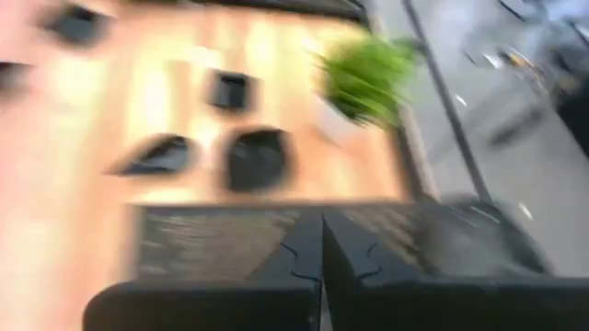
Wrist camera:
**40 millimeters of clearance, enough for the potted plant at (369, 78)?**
no

